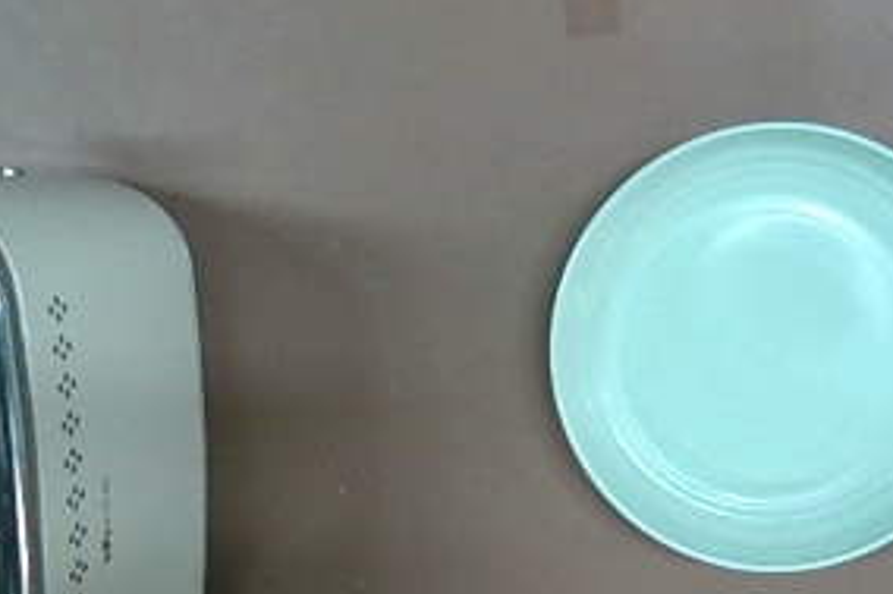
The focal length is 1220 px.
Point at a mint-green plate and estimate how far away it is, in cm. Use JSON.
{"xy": [775, 328], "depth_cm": 54.8}
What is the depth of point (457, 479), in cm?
56.7
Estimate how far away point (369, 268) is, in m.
0.556
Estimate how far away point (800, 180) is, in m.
0.535
